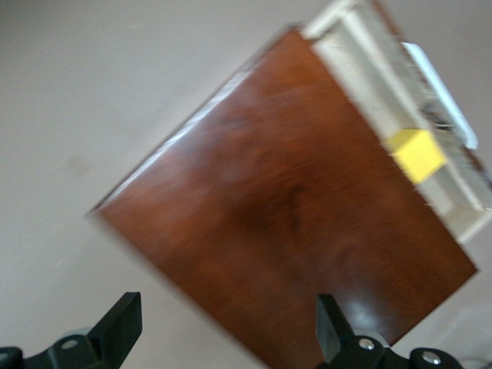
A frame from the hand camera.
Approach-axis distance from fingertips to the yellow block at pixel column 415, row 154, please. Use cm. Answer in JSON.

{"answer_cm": 19.4}

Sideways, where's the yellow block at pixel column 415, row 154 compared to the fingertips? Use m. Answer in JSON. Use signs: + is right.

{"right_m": 0.207}

